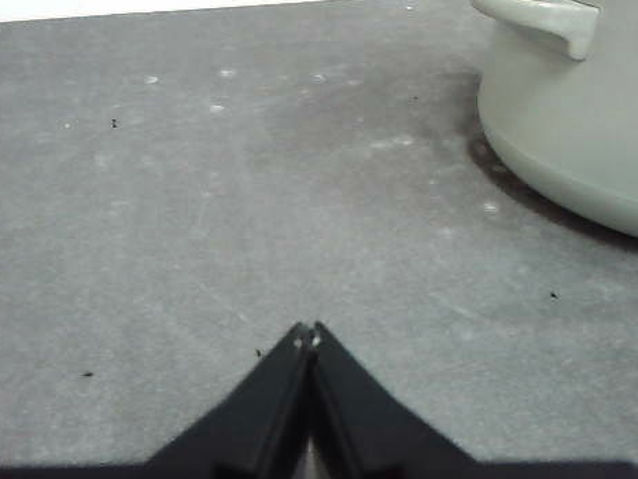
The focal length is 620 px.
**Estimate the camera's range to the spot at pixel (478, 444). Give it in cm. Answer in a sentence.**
The camera is separated from the spot at pixel (478, 444) by 24.1 cm.

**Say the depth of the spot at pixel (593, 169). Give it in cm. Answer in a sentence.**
The spot at pixel (593, 169) sits 31.4 cm from the camera.

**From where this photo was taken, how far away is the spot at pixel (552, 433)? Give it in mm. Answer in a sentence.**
The distance from the camera to the spot at pixel (552, 433) is 245 mm.

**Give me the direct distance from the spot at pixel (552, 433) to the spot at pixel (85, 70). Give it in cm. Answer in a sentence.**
In the real scene, the spot at pixel (552, 433) and the spot at pixel (85, 70) are separated by 46.7 cm, point to point.

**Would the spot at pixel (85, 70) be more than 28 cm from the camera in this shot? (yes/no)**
yes

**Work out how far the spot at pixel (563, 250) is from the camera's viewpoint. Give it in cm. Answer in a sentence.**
The estimated depth of the spot at pixel (563, 250) from the camera is 33.5 cm.

